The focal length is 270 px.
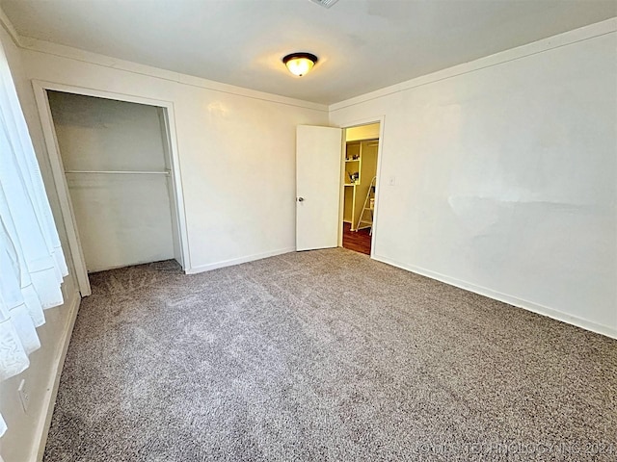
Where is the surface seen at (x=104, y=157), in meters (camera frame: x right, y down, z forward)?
(-2.54, -0.92, 3.31)

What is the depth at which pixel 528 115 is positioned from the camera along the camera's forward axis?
233 centimetres

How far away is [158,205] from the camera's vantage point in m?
3.77

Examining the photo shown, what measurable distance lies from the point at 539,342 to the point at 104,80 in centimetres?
443

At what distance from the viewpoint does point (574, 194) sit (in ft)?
7.14

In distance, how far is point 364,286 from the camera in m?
3.02

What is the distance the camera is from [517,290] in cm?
257

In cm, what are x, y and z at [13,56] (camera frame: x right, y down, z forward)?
(-221, -131, 199)

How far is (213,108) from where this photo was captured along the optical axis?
3.22 meters

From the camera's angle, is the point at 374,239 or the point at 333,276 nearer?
the point at 333,276

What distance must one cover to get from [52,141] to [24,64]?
61 cm

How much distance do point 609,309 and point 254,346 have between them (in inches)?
111

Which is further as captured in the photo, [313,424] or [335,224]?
[335,224]

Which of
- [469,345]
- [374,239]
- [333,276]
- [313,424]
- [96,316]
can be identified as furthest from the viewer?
[374,239]

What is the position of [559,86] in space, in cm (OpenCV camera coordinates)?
(204, -118, 216)

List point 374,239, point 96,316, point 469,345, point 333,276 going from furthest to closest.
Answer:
1. point 374,239
2. point 333,276
3. point 96,316
4. point 469,345

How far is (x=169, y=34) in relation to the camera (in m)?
2.09

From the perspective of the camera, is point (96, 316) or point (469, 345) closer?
point (469, 345)

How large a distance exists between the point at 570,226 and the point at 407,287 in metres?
1.49

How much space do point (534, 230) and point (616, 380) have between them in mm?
1201

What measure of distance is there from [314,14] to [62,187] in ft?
8.92

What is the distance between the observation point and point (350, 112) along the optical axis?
3979 mm

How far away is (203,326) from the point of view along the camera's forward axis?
2.25 metres
